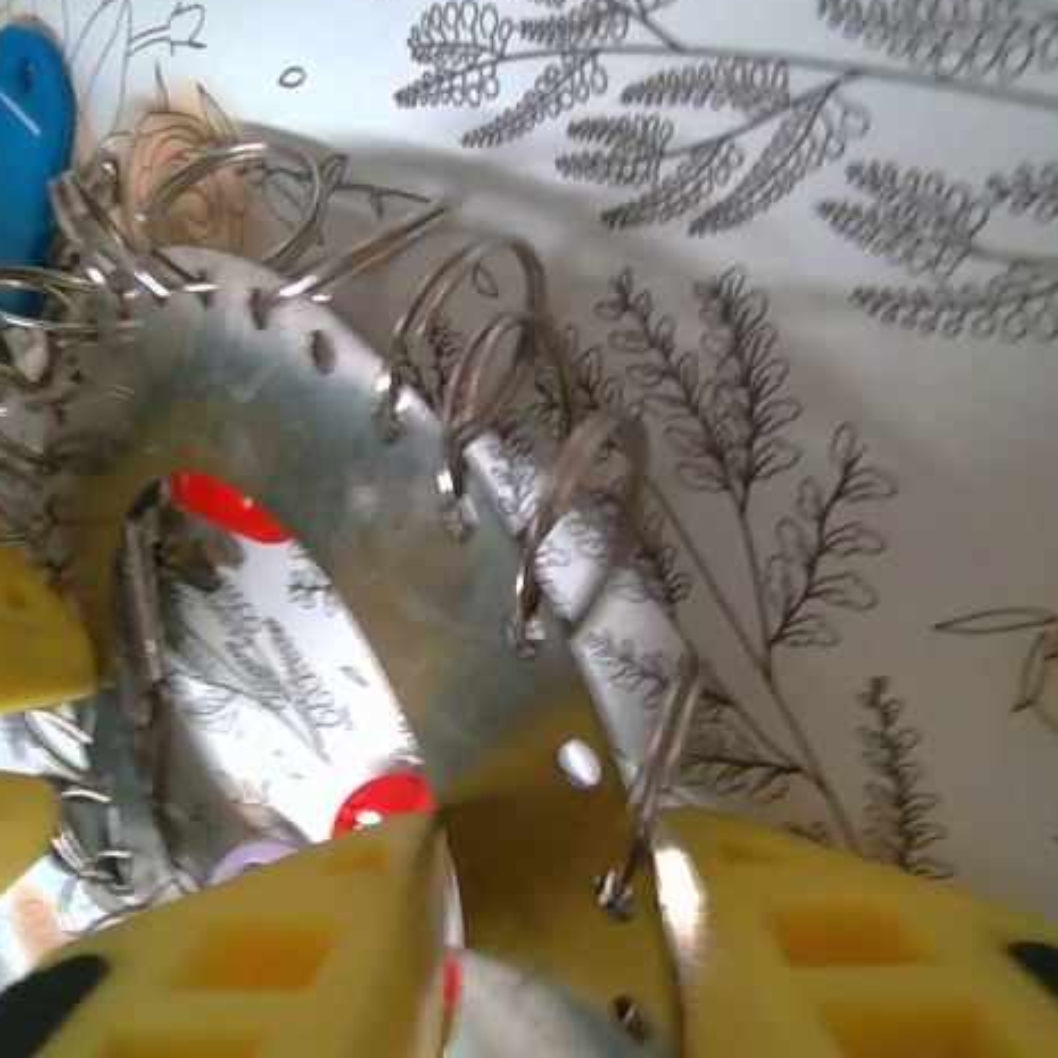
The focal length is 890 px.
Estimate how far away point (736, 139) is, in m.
0.078
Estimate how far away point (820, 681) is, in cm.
8.6
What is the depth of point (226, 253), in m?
0.115
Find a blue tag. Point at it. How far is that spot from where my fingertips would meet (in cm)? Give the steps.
Where the fingertips would meet: at (552, 849), depth ≈ 9.3 cm
Blue tag: at (23, 137), depth ≈ 13.2 cm
Ahead = object depth − fingertip depth = 13.2 − 9.3 = 3.9 cm
Right of the fingertips ≈ -7.9 cm
Down from the fingertips ≈ -9.2 cm
Distance = √(ahead² + right² + down²) = √(3.9² + (-7.9)² + (-9.2)²) = 12.7 cm
